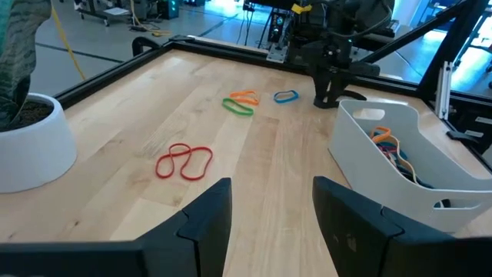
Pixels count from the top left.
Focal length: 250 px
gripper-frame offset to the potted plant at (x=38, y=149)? Left by 230 millimeters, down by 41 millimeters and forward by 142 millimeters
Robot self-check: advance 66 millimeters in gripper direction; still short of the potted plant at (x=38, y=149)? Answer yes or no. Yes
